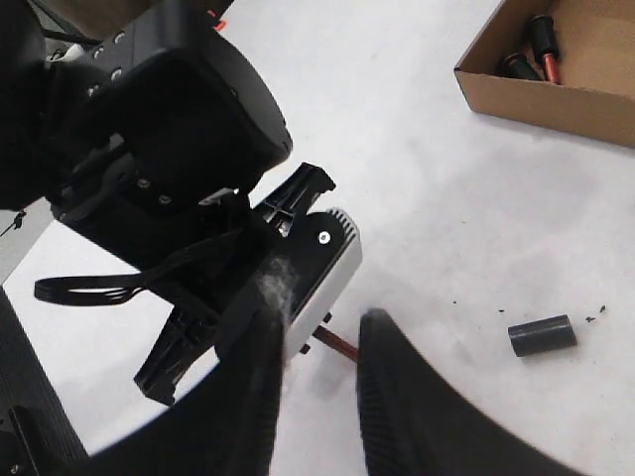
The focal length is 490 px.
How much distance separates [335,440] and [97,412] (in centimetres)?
25.6

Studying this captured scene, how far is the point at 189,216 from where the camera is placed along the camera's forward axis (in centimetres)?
20.7

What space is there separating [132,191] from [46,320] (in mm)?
488

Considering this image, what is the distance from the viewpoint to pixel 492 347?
0.982ft

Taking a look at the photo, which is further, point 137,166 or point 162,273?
point 162,273

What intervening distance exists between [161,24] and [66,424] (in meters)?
0.444

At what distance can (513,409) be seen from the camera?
0.909 ft

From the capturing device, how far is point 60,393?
0.497 meters

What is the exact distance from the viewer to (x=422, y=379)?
8.7 cm

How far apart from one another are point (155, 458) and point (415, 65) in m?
0.450

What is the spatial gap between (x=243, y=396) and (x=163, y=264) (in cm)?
13.8

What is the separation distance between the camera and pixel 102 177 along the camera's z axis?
18.5cm

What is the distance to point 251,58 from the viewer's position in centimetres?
63.2

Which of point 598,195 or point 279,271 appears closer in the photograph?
point 279,271

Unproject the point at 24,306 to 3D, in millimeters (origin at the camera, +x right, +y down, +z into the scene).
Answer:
(-380, 113, 620)

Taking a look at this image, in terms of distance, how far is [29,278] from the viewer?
649 mm

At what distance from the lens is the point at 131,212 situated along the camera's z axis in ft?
0.622

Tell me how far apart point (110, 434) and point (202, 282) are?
29.0cm

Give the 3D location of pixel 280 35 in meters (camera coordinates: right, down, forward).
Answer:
(-0.055, -0.234, 0.622)

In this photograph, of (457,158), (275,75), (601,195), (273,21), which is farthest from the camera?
(273,21)

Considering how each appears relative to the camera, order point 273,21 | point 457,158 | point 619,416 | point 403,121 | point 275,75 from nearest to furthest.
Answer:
point 619,416 → point 457,158 → point 403,121 → point 275,75 → point 273,21

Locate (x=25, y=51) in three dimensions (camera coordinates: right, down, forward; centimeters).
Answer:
(-10.7, -6.0, 17.5)

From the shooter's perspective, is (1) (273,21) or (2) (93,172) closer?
(2) (93,172)
